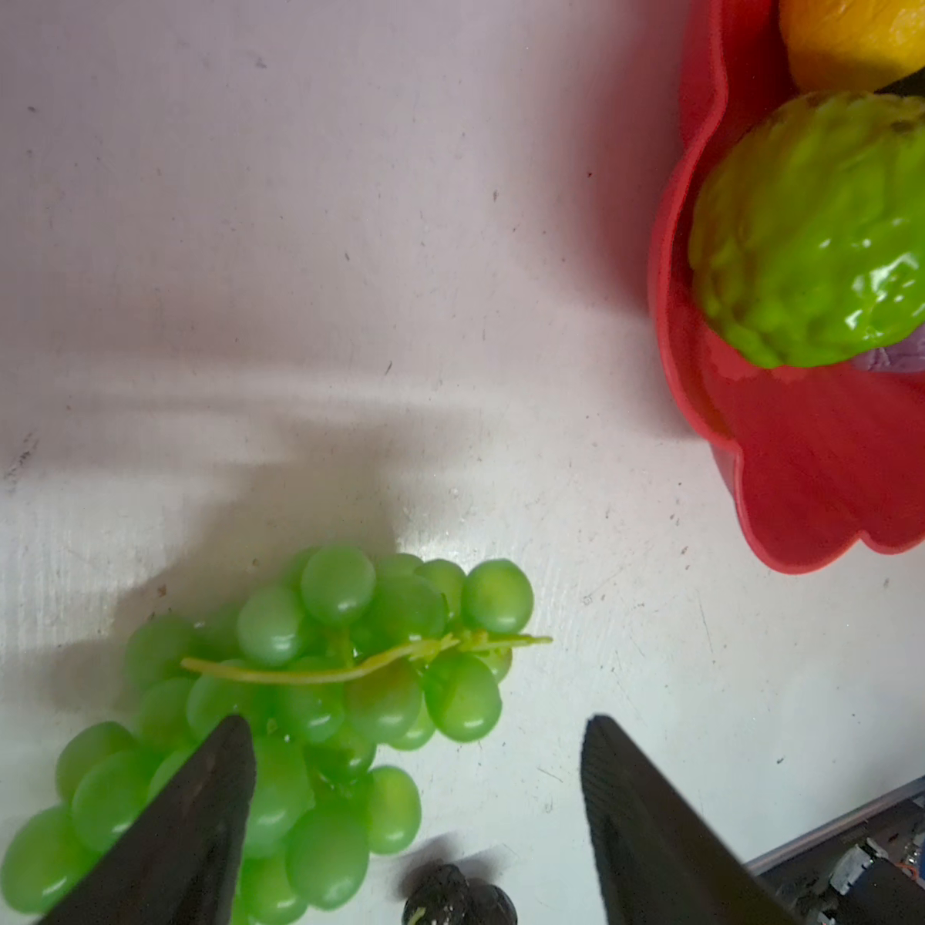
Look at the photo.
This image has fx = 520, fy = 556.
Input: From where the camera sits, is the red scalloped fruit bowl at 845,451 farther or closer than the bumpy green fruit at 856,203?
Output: farther
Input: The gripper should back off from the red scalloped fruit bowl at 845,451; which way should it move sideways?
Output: left
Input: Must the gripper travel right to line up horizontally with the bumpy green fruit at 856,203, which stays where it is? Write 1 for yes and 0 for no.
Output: 1
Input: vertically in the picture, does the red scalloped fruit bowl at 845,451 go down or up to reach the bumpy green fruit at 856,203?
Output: up
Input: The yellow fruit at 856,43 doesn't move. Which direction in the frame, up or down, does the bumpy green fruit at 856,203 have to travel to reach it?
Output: up
